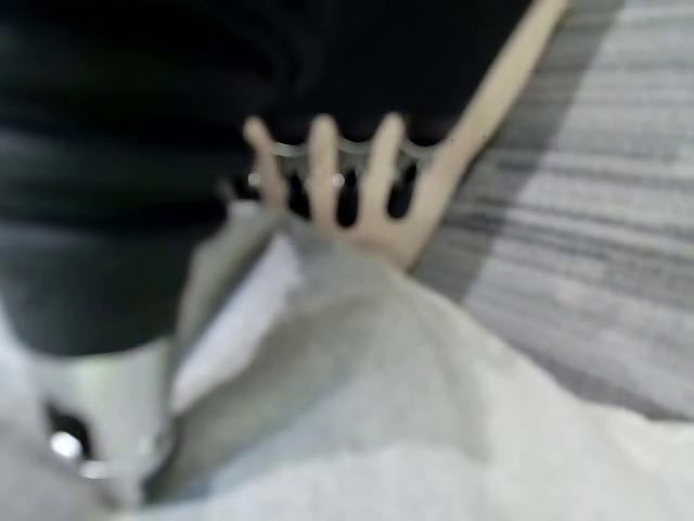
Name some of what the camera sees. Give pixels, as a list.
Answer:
- cloth (434, 411)

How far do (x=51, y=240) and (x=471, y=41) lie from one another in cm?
12.2

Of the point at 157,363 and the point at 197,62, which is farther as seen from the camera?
the point at 157,363

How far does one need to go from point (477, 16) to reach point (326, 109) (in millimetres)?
53

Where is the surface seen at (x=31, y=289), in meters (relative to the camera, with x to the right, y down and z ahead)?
(-0.087, 0.004, 0.100)

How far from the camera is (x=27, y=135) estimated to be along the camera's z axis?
7.7cm

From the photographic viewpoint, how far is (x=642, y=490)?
17.3 cm

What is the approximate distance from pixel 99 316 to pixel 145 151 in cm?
4.7

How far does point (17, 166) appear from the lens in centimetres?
8.1

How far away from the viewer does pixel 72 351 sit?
0.080 m

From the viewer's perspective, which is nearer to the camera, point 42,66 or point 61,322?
point 42,66

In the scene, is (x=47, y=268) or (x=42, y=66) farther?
(x=47, y=268)

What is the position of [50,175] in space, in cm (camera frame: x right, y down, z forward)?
(-6.7, -2.4, 8.2)

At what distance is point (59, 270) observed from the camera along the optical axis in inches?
3.80

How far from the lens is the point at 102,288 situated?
10.4cm

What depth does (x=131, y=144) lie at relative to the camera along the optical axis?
83 mm

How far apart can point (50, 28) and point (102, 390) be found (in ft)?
0.258

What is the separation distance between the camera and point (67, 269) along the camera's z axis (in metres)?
0.097
